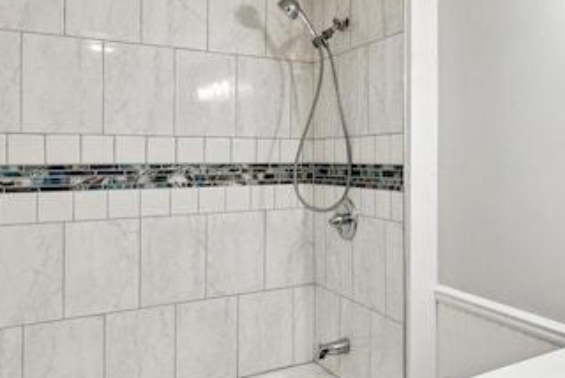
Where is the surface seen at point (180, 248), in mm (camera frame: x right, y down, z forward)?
(-421, 259, 2526)

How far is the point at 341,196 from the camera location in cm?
248

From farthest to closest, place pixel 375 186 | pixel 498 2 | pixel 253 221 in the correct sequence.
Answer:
pixel 253 221, pixel 375 186, pixel 498 2

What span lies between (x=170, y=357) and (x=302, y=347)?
624 mm

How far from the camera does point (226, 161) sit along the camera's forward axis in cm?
261

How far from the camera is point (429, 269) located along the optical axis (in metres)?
2.07

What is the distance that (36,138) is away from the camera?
2.32 meters

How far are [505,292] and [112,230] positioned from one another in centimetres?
157

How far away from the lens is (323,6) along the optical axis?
2.65 metres

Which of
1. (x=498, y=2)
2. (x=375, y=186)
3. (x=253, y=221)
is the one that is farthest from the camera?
(x=253, y=221)

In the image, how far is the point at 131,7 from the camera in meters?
2.44

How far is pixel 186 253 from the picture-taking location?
253 centimetres

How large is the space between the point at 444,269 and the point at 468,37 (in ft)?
2.78

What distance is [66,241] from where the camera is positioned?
236cm

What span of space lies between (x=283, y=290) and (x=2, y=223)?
1.16 meters

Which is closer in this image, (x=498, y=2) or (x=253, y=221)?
(x=498, y=2)

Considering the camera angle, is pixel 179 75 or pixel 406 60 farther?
pixel 179 75

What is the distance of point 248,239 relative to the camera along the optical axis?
264 cm

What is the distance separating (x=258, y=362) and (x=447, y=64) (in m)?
1.60

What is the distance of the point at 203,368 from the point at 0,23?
61.5 inches

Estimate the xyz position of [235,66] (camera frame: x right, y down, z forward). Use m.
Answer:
(-0.19, -0.54, 2.61)

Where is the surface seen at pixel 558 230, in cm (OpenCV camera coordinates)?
(82, 12, 154)

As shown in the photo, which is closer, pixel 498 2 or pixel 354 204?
pixel 498 2
